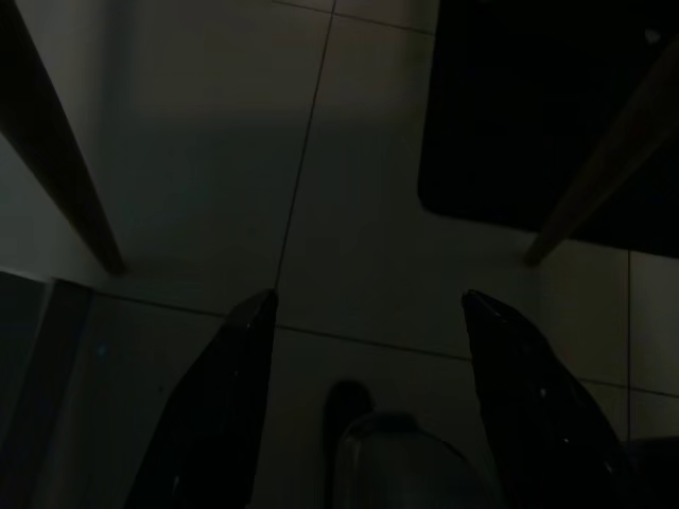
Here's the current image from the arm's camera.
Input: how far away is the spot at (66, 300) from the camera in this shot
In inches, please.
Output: Estimated at 23.3in.
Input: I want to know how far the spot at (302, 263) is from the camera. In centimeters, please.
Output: The depth is 68.0cm.
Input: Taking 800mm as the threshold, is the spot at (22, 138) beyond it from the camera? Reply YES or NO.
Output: NO
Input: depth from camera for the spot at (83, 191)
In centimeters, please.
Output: Estimated at 44.0cm.
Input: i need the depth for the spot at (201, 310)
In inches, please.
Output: It's roughly 25.5in from the lens.
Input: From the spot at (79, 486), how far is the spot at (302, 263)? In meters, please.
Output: Looks like 0.441m.
